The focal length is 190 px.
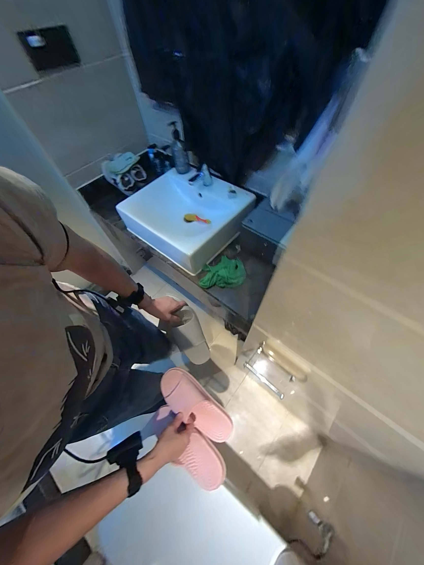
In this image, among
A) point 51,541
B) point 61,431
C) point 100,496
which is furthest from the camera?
point 100,496

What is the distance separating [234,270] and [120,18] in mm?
848

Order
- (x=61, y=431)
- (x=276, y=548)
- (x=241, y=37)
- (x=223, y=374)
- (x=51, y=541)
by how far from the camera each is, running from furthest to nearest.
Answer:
(x=223, y=374) → (x=276, y=548) → (x=241, y=37) → (x=51, y=541) → (x=61, y=431)

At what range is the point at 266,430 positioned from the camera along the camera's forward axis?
1008 millimetres

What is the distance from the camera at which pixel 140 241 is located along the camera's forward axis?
894mm

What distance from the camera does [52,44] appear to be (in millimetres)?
675

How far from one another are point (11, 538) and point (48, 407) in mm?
260

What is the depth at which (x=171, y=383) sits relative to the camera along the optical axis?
57.6cm

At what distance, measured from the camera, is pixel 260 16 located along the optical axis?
0.443 m

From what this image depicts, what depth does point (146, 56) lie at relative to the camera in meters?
0.674

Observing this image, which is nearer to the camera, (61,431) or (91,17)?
(61,431)

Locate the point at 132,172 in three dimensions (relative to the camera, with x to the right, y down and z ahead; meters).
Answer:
(-0.415, -0.570, 0.995)

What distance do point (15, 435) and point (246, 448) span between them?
3.735ft

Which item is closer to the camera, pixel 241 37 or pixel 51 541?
pixel 51 541

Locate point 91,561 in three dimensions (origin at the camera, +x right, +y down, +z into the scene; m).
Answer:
(-0.492, 1.142, 0.783)

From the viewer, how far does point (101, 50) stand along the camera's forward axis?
2.279ft

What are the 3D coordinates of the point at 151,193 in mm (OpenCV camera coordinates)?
(-274, -406, 867)

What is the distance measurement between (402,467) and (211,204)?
1.068 meters

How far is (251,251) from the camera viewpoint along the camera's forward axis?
82.0 centimetres

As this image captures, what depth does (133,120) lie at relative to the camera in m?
0.969

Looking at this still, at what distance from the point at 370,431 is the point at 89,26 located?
1556mm

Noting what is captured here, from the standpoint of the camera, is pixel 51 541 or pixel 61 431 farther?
pixel 51 541

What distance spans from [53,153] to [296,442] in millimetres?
1972
